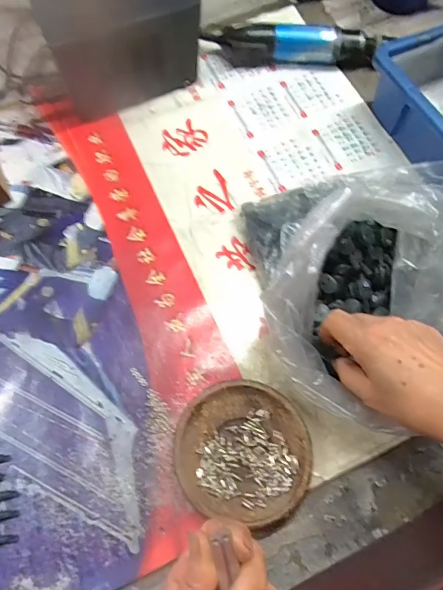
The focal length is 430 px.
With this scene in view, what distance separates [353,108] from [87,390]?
434 mm

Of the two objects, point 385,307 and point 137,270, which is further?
point 137,270

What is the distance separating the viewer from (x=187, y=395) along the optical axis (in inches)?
15.31

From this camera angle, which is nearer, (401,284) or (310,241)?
(310,241)

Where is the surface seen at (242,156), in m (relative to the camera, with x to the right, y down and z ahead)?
(0.024, -0.158, 0.487)

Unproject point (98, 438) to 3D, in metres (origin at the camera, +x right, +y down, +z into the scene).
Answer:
(-0.109, 0.127, 0.376)

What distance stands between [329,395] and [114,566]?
0.720 feet

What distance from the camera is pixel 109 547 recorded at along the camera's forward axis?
345 millimetres

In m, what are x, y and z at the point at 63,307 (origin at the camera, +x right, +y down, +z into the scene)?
(-0.157, 0.012, 0.422)

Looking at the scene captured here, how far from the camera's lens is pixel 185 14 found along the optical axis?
44.3cm

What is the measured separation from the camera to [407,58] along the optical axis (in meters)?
0.45

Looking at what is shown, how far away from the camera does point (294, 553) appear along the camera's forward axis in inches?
13.39

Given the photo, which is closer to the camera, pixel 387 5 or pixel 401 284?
pixel 401 284

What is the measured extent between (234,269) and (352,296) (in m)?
0.12

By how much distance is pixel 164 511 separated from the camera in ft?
1.16

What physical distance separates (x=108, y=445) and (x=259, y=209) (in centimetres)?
26.3

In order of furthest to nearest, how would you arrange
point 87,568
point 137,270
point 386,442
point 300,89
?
point 300,89 → point 137,270 → point 386,442 → point 87,568

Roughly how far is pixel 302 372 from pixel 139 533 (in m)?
0.19

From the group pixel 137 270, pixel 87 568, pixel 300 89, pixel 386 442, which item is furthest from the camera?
pixel 300 89

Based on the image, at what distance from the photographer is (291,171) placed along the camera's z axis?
47.9 cm

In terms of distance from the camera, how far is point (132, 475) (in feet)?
1.20

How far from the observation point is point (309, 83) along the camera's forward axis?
0.52 m

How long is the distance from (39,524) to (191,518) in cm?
12.6
